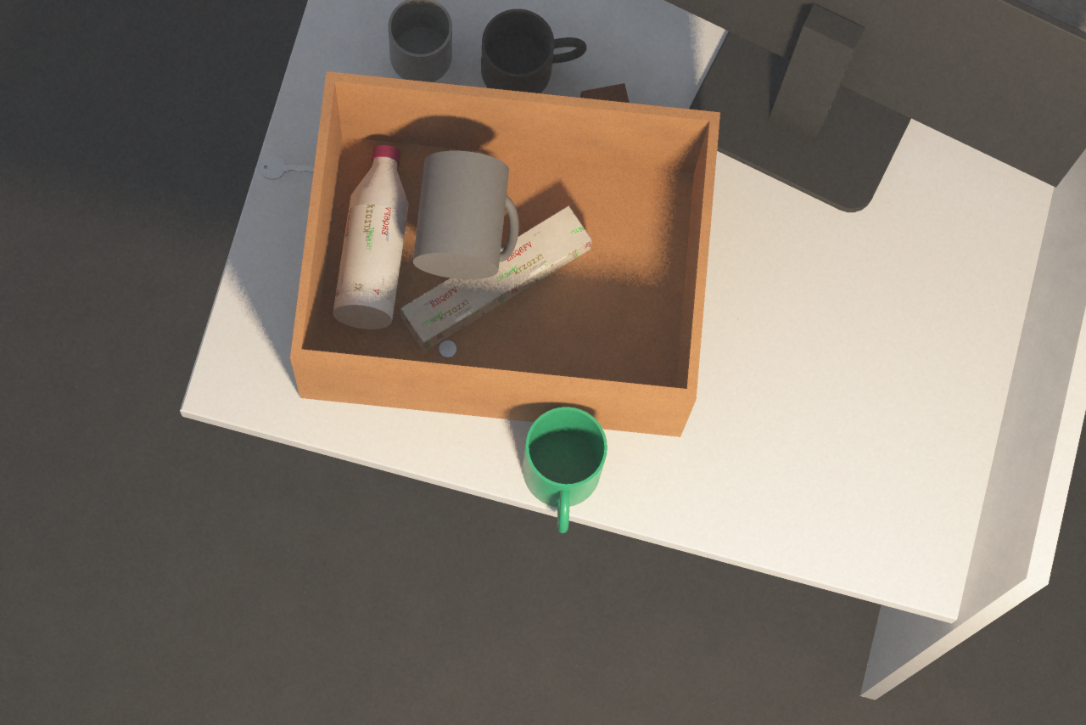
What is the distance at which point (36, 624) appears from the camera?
3111 millimetres

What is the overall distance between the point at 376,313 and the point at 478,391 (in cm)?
14.7

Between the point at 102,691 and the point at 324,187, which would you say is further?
the point at 102,691

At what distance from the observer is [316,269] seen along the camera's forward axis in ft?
8.16

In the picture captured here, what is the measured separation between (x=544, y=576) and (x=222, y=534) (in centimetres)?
41.5

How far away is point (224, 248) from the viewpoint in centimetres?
324.1

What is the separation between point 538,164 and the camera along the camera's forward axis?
104.09 inches

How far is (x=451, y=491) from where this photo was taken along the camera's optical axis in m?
3.17

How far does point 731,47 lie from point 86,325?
1.00 metres

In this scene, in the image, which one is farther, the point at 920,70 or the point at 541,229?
the point at 541,229

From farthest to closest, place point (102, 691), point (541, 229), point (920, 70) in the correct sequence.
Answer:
point (102, 691) > point (541, 229) > point (920, 70)

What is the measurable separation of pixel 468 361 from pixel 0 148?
0.97 meters

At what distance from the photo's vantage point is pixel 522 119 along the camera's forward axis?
2.54m

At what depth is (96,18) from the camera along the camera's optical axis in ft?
10.87

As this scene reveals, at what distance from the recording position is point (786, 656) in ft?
10.29

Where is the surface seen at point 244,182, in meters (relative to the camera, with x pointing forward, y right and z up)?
(3.265, -0.396, 0.239)

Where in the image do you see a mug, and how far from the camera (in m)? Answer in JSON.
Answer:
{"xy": [564, 459], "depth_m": 2.564}

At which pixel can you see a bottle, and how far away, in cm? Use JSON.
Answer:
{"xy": [372, 245], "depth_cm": 254.2}

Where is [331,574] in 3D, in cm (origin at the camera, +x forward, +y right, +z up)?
(314.1, -27.0, -27.0)
